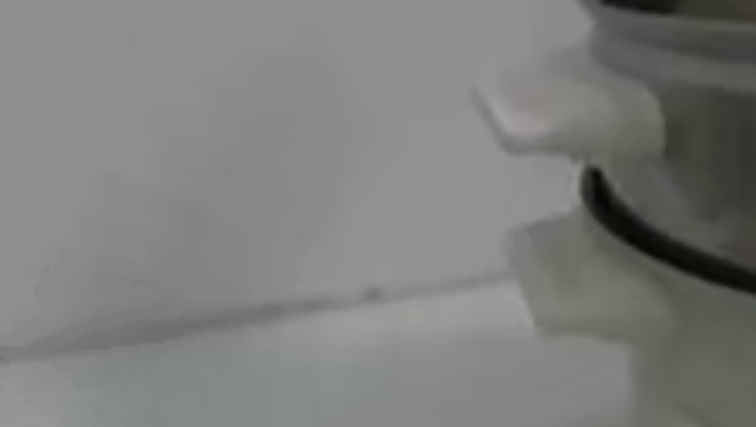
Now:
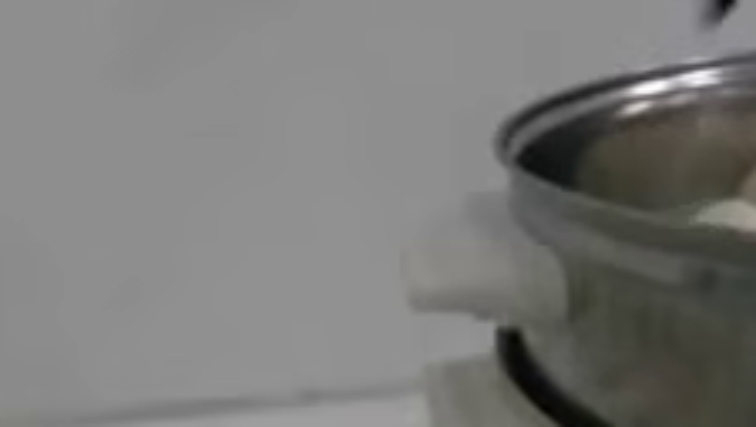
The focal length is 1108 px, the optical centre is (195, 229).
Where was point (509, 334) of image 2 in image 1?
[595, 184]
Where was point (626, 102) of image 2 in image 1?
out of view
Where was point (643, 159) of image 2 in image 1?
[713, 13]
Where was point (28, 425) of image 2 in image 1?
[91, 337]
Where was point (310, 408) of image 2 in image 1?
[371, 304]
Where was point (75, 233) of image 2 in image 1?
[128, 142]
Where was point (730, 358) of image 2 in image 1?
out of view
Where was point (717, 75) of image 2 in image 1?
out of view
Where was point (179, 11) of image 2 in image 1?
out of view
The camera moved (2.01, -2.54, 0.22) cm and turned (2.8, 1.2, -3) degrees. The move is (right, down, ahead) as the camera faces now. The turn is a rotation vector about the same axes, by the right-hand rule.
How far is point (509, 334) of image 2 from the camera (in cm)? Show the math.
Same point in image 1: (595, 184)
Lens distortion: small
Corrected for the turn = (595, 184) rotated by (-2.8, -1.2, 3) degrees = (569, 259)
Parallax in y = 259 - 334 = -75 px
Pixels from centre = 259 - 229 = 30 px
Depth = (focal length × move down - pixels from centre × move ahead) / parallax = (1108 × (-2.54) - 30 × 0.22) / (-75) = (-2814.32 - 6.6) / (-75) = -2820.92 / (-75) = 37.6 cm
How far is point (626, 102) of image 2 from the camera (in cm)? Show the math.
Same point in image 1: out of view, so can't triangulate
Depth ≈ 44.1 cm
